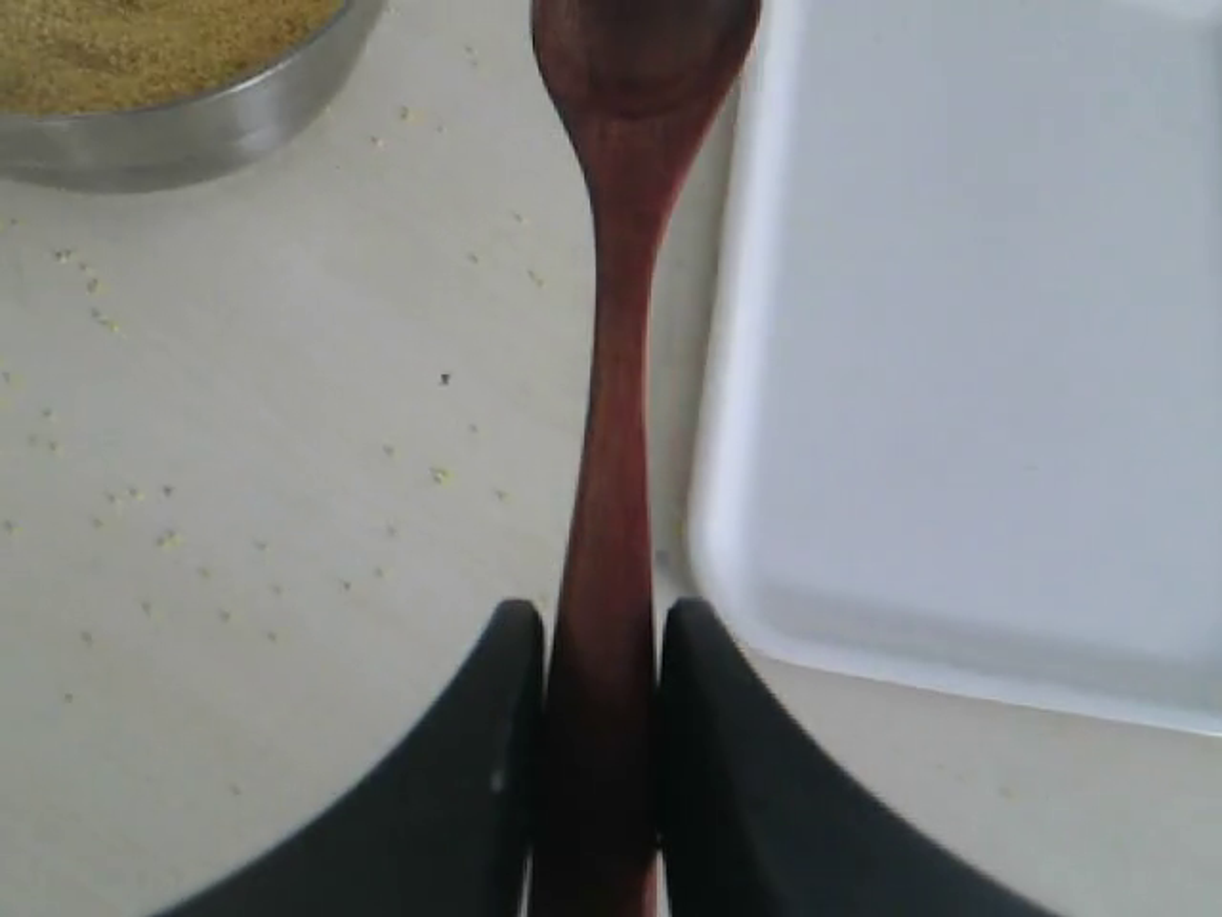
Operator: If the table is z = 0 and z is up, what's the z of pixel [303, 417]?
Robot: Measured up from the table, pixel [303, 417] is at 0.0in.
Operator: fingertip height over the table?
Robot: To bring its tips level with the table, the hand must descend 4.9in.
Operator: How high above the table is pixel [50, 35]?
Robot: Measured up from the table, pixel [50, 35] is at 1.9in.
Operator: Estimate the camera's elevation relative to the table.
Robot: The lens's height over the table is 9.7in.
